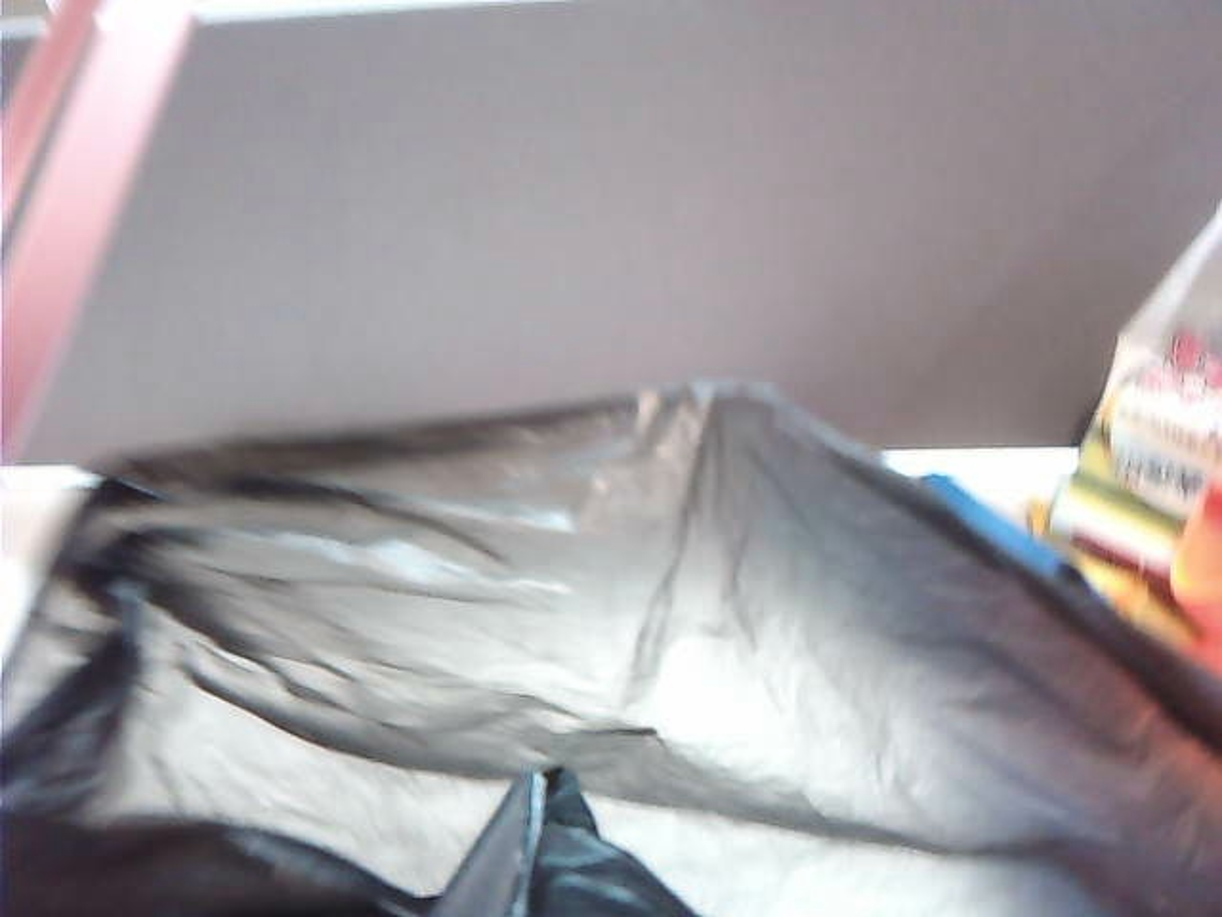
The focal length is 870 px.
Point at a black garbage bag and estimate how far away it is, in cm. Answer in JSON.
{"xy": [294, 669], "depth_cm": 56.4}
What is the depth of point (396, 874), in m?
0.448
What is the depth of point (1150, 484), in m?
0.519
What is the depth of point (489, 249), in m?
0.576
